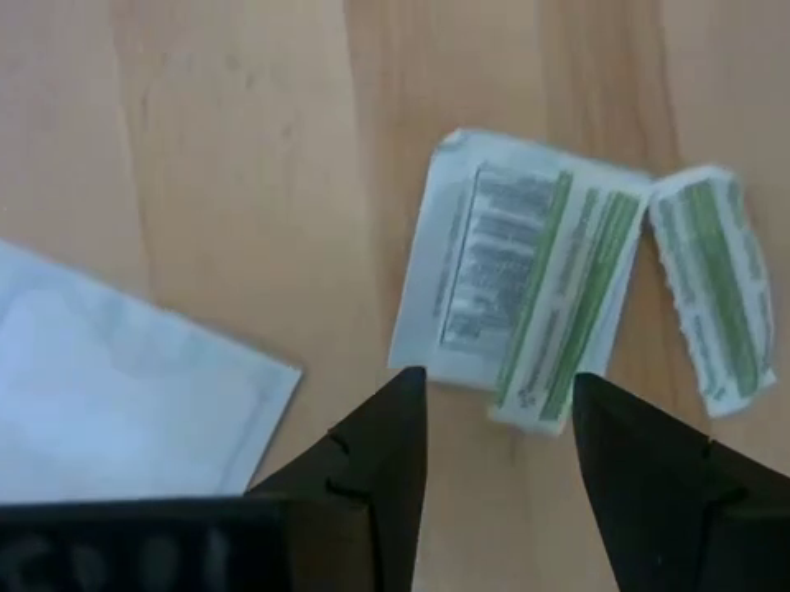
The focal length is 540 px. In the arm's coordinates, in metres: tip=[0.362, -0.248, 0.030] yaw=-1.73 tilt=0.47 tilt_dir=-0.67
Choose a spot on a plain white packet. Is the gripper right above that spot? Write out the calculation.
Plain white packet: at (92, 387)
Going straight down, the gripper lands at: (490, 387)
Offset right in the image ≈ -0.082 m
Offset up in the image ≈ 0.001 m
Image right, in the arm's axes = (cos(yaw), sin(yaw)) = (cos(-1.73), sin(-1.73)) = (-0.159, -0.987)
Image up, in the arm's axes = (-sin(yaw), cos(yaw)) = (0.987, -0.159)
Move = offset right * image right + offset up * image up = -0.082 * (-0.159, -0.987) + 0.001 * (0.987, -0.159) = (0.014, 0.081) m
Target = tip + move = (0.362, -0.248) + (0.014, 0.081) = (0.376, -0.167) m
Length of the move = sqrt(0.014^2 + 0.081^2) = 0.082 m
Lined up (within 0.02 m)? 0.082 >= 0.02, so no
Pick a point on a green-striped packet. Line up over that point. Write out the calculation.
Green-striped packet: at (563, 303)
Going straight down, the gripper lands at: (490, 387)
Offset right in the image ≈ 0.017 m
Offset up in the image ≈ 0.019 m
Image right, in the arm's axes = (cos(yaw), sin(yaw)) = (cos(-1.73), sin(-1.73)) = (-0.159, -0.987)
Image up, in the arm's axes = (-sin(yaw), cos(yaw)) = (0.987, -0.159)
Move = offset right * image right + offset up * image up = 0.017 * (-0.159, -0.987) + 0.019 * (0.987, -0.159) = (0.016, -0.020) m
Target = tip + move = (0.362, -0.248) + (0.016, -0.020) = (0.378, -0.268) m
Length of the move = sqrt(0.016^2 + (-0.020)^2) = 0.026 m
Lined up before moving (within 0.02 m)? 0.026 >= 0.02, so no
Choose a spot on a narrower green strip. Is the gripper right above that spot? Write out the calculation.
Narrower green strip: at (715, 288)
Going straight down, the gripper lands at: (490, 387)
Offset right in the image ≈ 0.056 m
Offset up in the image ≈ 0.023 m
Image right, in the arm's axes = (cos(yaw), sin(yaw)) = (cos(-1.73), sin(-1.73)) = (-0.159, -0.987)
Image up, in the arm's axes = (-sin(yaw), cos(yaw)) = (0.987, -0.159)
Move = offset right * image right + offset up * image up = 0.056 * (-0.159, -0.987) + 0.023 * (0.987, -0.159) = (0.014, -0.059) m
Target = tip + move = (0.362, -0.248) + (0.014, -0.059) = (0.376, -0.307) m
Length of the move = sqrt(0.014^2 + (-0.059)^2) = 0.061 m
Lined up (within 0.02 m)? 0.061 >= 0.02, so no
